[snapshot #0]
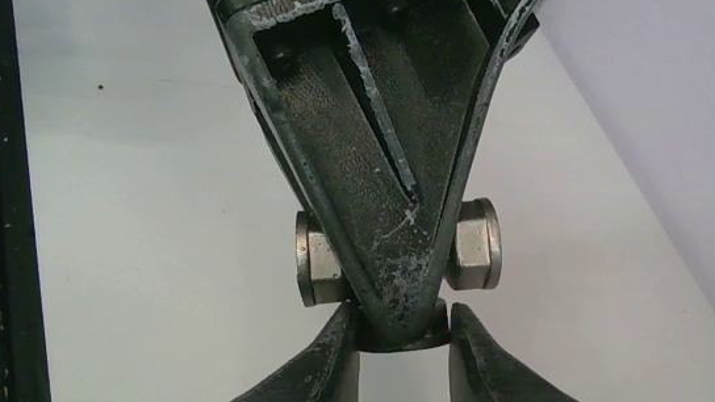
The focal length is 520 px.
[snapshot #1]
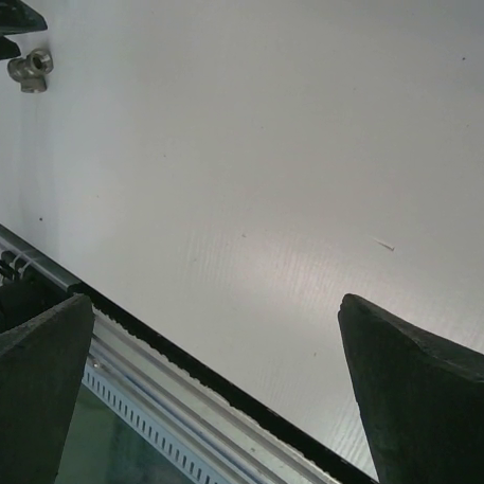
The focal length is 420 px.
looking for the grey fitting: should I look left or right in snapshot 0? right
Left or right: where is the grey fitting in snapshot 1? left
